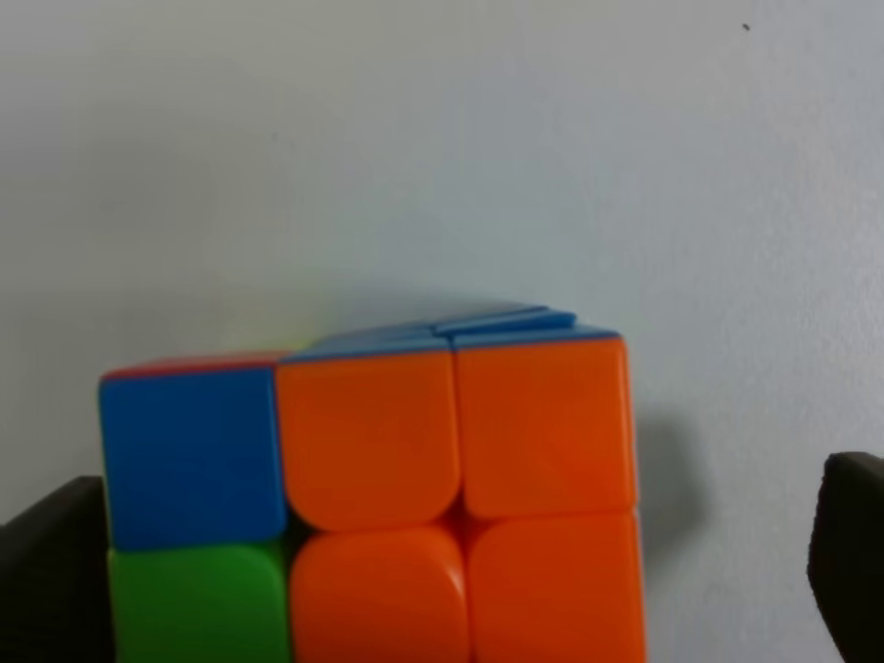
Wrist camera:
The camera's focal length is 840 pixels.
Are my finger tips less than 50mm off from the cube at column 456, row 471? Yes.
